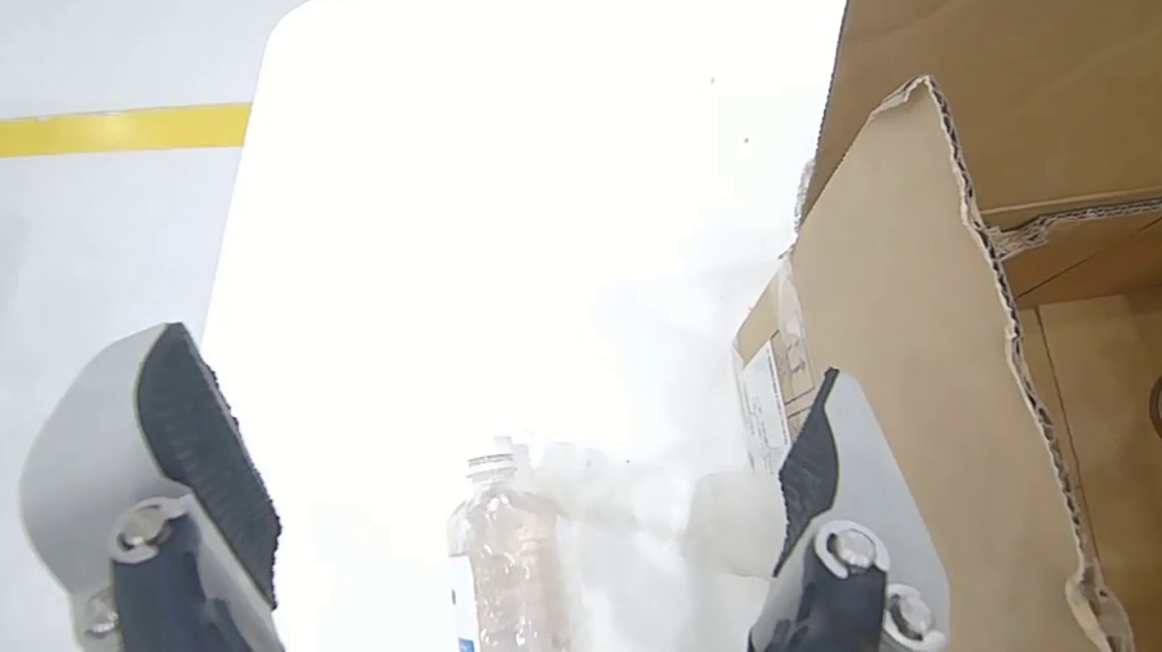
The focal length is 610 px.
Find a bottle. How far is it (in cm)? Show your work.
Pixel: (503, 530)
Edges: (475, 597), (567, 582)
Size in pixels = sqrt((567 - 475)^2 + (597 - 582)^2) = 93 px
Real size ≈ 5.8 cm
Depth = focal length * real size / size in pixels = 610 * 5.8 / 93 = 38.0 cm
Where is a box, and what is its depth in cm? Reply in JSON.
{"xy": [1093, 184], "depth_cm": 22.1}
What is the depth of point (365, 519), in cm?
40.7
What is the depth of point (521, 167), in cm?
44.6
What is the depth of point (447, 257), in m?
0.440
